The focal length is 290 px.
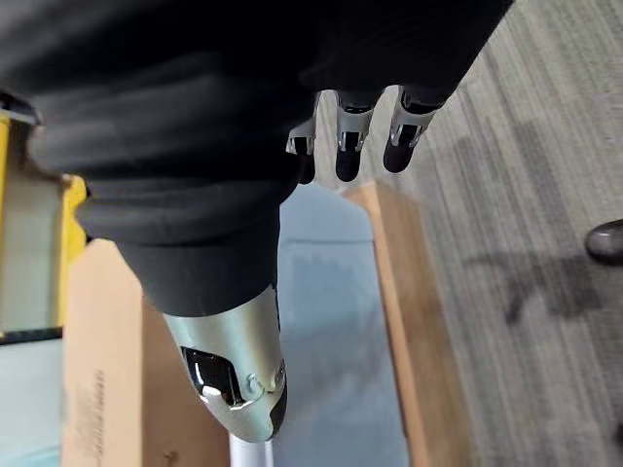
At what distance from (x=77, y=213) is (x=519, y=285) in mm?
638

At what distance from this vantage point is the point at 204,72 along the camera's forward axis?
0.044 m

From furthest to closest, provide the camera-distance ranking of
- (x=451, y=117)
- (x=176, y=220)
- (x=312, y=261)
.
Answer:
(x=451, y=117) → (x=312, y=261) → (x=176, y=220)

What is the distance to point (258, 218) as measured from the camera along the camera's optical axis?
0.208 feet

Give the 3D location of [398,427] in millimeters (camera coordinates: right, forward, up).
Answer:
(164, 508, -322)

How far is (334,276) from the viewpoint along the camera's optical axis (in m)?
0.493

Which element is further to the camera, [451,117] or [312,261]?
[451,117]

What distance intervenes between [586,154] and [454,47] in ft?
1.974

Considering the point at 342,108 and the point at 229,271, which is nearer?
the point at 229,271

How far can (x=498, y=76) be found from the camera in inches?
22.07

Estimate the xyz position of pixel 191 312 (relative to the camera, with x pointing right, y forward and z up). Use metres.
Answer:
(-0.027, 0.070, -0.017)

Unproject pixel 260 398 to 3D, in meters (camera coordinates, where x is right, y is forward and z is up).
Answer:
(-0.013, 0.088, -0.047)

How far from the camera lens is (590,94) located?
474mm

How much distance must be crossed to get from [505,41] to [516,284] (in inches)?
18.20

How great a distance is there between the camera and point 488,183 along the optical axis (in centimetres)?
56.2

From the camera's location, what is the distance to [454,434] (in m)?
0.562

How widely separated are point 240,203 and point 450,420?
0.688m

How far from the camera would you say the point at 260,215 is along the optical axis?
2.50 inches

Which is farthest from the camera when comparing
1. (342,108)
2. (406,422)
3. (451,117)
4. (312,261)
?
(451,117)

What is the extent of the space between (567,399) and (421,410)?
0.229 m

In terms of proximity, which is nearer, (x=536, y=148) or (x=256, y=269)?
(x=256, y=269)

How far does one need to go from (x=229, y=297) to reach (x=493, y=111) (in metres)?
0.679

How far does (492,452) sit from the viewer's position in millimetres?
526
